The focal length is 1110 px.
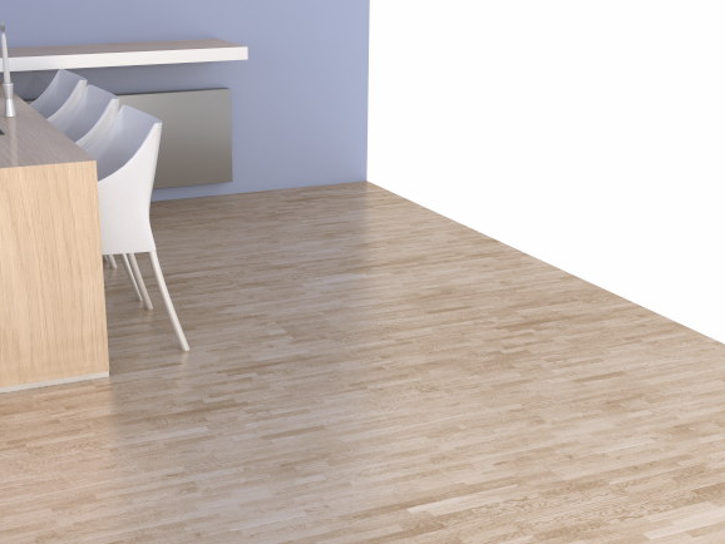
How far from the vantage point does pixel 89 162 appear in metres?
3.38

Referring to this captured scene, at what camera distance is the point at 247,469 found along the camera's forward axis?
300 cm

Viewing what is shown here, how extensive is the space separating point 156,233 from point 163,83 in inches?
37.0

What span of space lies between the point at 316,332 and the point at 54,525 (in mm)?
1520

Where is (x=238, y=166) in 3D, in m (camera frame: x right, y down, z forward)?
(-0.68, -0.58, 6.10)

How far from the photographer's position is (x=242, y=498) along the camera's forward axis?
2.84m

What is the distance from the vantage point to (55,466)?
9.79 ft

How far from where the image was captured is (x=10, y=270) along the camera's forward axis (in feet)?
11.0

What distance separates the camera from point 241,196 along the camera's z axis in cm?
607

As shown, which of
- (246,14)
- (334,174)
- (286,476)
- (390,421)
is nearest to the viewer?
(286,476)

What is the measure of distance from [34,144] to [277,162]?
8.67 ft

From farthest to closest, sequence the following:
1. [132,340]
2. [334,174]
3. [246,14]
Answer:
1. [334,174]
2. [246,14]
3. [132,340]

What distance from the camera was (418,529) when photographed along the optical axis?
2712 millimetres

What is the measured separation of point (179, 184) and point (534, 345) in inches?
103

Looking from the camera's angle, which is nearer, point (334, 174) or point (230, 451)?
point (230, 451)

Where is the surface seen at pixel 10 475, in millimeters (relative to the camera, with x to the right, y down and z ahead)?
(-945, 548, 2930)

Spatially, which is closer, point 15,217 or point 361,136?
point 15,217

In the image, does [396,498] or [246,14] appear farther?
[246,14]

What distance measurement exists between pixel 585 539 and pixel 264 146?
3849 millimetres

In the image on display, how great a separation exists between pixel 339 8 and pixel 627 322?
2.76 meters

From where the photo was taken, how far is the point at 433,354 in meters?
3.84

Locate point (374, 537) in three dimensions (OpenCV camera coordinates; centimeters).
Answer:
(3, 64, 267)

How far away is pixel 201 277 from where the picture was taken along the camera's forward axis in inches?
183
